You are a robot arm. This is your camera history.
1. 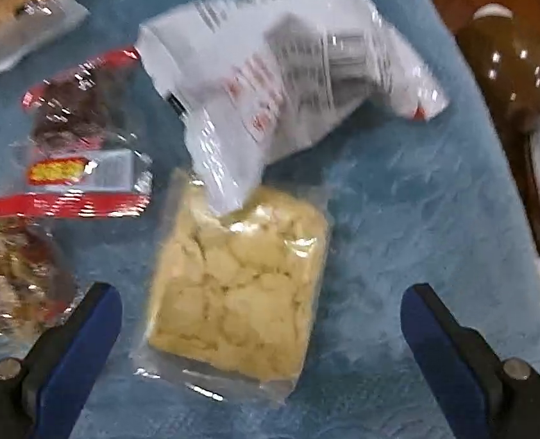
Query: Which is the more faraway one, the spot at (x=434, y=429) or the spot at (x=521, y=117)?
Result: the spot at (x=521, y=117)
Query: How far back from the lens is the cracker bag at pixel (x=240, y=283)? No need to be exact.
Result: 13 cm
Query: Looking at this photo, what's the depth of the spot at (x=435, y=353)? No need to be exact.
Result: 9 cm
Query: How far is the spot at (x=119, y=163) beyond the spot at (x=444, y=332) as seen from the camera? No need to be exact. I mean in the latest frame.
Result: 7 cm
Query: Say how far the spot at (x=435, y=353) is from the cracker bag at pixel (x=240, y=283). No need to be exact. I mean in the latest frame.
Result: 7 cm
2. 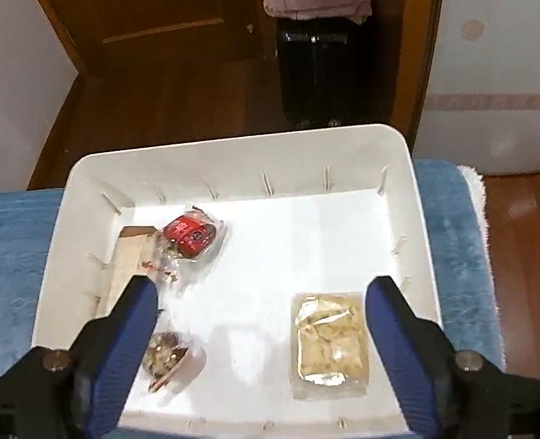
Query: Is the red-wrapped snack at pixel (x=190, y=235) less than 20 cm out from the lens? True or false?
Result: false
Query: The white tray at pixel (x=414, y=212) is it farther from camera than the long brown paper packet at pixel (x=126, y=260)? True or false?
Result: false
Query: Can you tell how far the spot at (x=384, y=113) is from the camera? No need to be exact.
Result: 94 cm
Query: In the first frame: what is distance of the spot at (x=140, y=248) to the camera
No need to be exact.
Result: 17 cm
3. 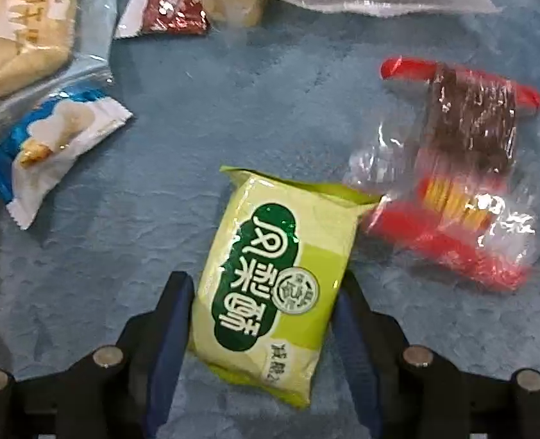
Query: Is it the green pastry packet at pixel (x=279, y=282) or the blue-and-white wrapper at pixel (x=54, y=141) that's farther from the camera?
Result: the blue-and-white wrapper
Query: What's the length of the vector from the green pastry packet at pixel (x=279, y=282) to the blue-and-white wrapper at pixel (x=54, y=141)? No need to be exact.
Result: 13 cm
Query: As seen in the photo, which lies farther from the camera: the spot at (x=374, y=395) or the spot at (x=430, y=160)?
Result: the spot at (x=430, y=160)
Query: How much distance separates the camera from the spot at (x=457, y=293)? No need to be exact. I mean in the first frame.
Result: 15 cm
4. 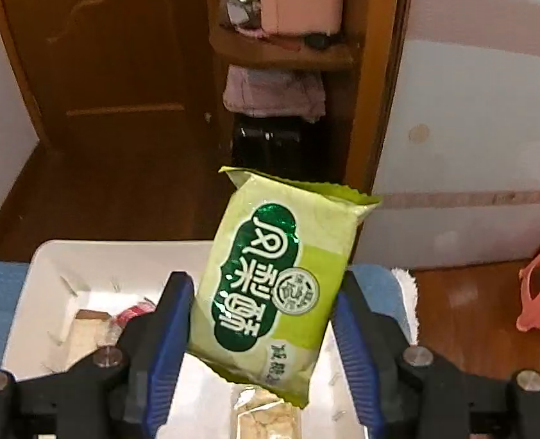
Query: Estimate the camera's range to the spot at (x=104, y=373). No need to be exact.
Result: 7 cm
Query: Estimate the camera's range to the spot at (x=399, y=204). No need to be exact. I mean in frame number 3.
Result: 14 cm
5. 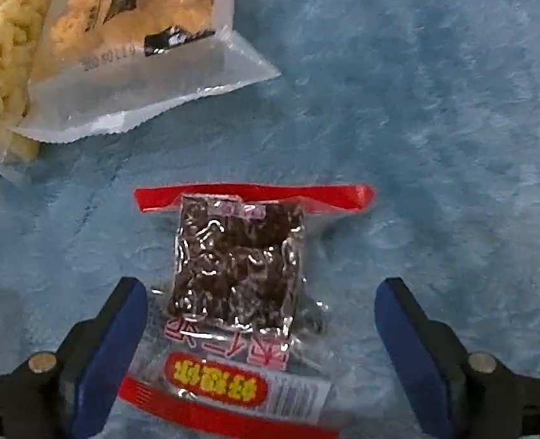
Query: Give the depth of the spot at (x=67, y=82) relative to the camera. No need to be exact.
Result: 13 cm
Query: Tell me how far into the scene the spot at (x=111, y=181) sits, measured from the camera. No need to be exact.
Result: 15 cm
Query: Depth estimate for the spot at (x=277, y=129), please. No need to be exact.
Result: 14 cm
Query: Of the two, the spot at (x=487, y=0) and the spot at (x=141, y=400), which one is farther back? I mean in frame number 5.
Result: the spot at (x=487, y=0)
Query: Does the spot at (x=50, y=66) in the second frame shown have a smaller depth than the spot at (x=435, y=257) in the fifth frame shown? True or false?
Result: false
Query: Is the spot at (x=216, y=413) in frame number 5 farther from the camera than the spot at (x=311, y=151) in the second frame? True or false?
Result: false
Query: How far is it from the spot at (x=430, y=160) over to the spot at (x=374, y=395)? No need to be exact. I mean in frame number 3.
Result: 10 cm
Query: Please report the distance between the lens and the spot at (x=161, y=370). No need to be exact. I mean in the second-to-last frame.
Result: 8 cm
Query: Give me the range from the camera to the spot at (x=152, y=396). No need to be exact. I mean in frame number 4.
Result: 7 cm
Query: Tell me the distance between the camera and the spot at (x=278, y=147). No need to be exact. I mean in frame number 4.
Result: 110 cm
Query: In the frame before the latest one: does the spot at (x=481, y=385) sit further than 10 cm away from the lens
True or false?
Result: false
